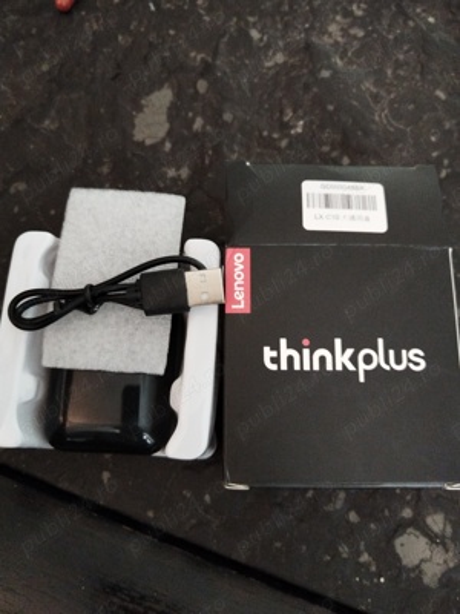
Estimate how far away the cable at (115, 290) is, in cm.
16.4
